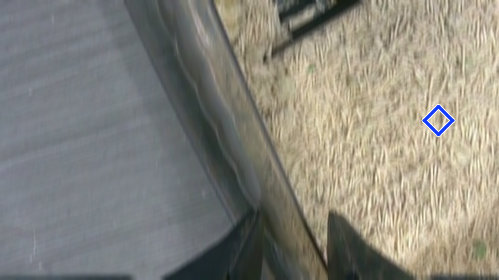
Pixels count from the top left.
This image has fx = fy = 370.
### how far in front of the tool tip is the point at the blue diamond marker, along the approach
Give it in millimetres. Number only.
74

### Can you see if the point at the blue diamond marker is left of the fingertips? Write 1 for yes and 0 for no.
0

